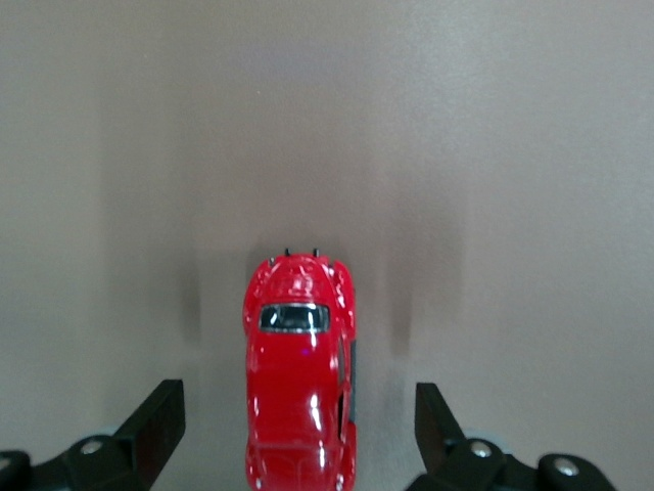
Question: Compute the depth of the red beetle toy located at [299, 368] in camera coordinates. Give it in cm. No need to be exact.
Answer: 13 cm

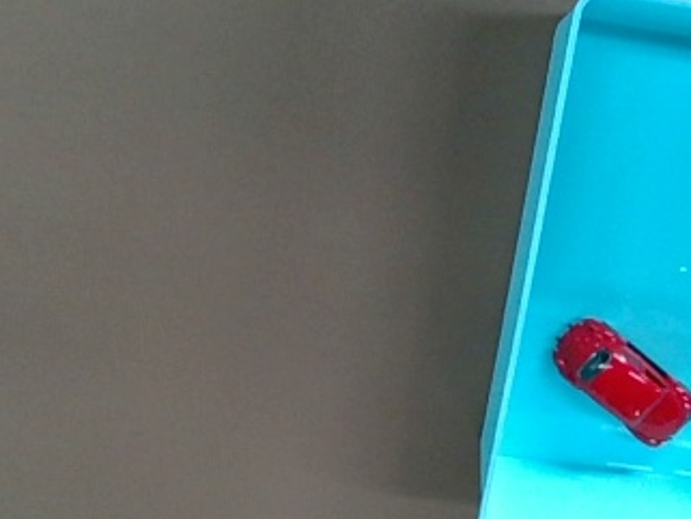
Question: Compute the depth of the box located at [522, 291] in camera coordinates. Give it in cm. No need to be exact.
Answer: 40 cm

